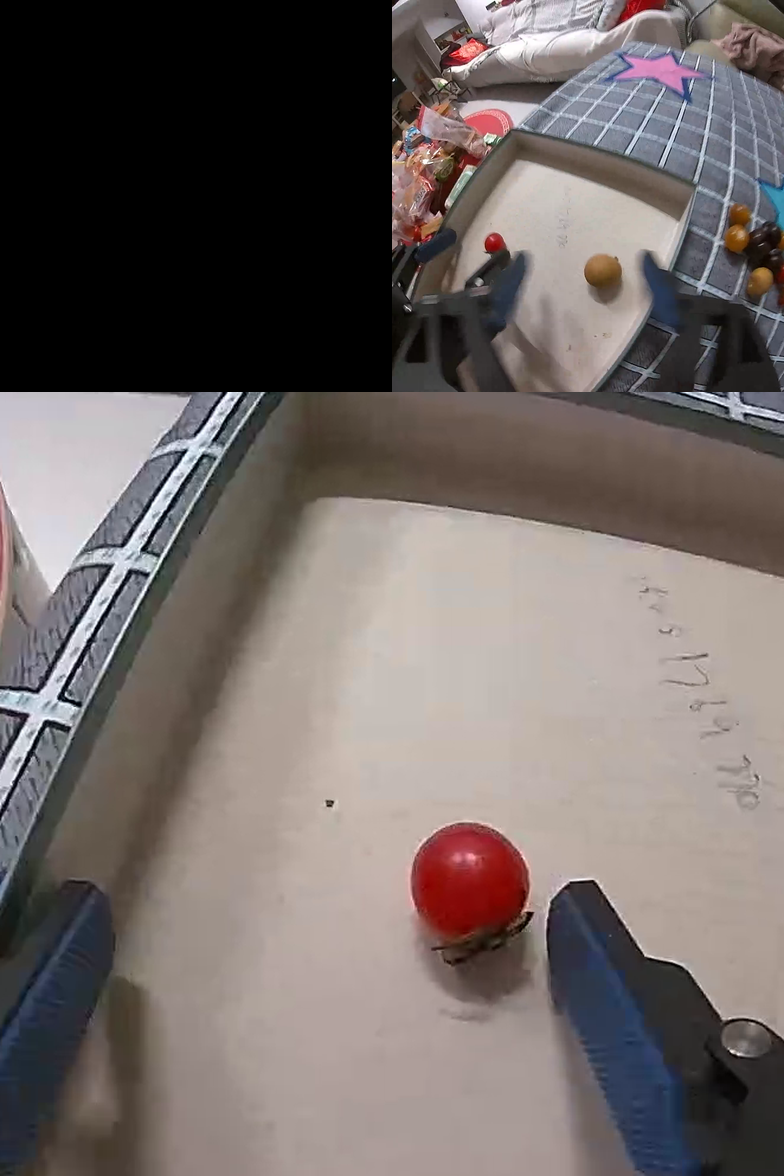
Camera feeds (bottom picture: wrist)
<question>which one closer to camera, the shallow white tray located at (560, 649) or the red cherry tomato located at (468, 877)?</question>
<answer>the red cherry tomato</answer>
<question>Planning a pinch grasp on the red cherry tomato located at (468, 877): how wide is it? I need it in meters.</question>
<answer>around 0.020 metres</answer>
